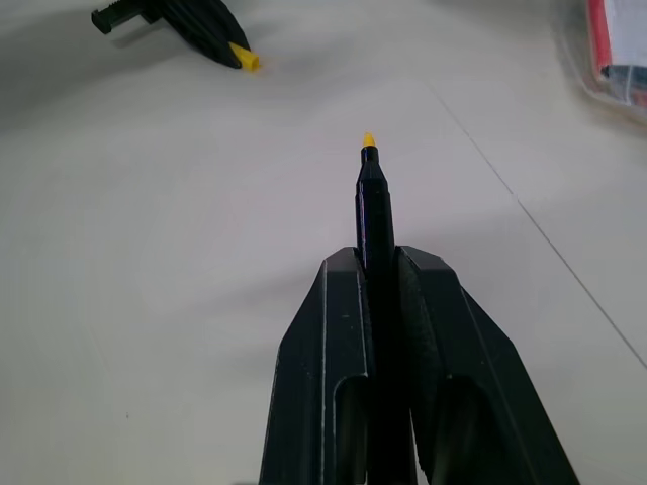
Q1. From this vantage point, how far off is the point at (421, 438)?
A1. 0.065 meters

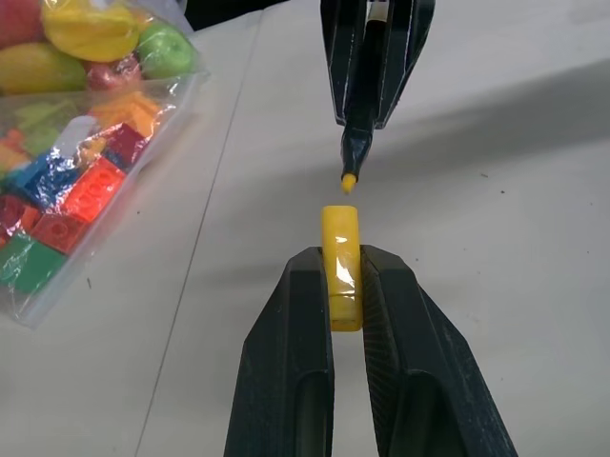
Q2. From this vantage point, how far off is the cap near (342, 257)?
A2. 0.093 meters

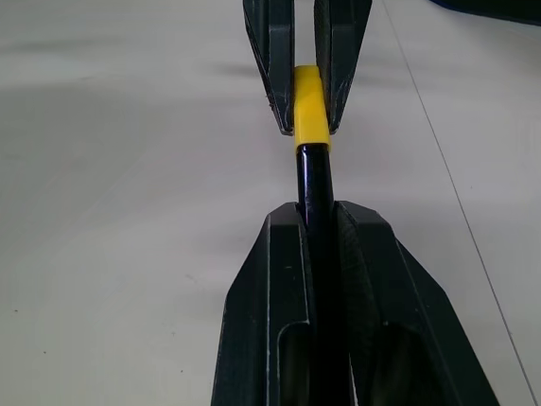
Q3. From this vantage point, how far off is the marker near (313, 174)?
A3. 0.095 meters

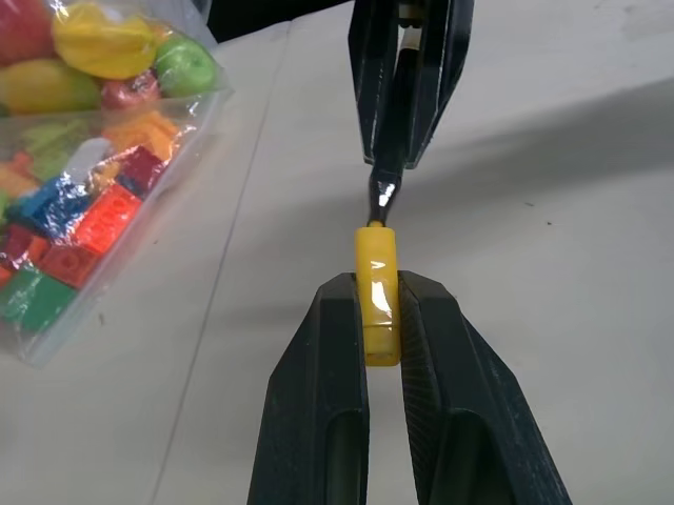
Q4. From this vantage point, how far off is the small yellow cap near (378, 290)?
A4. 0.092 meters

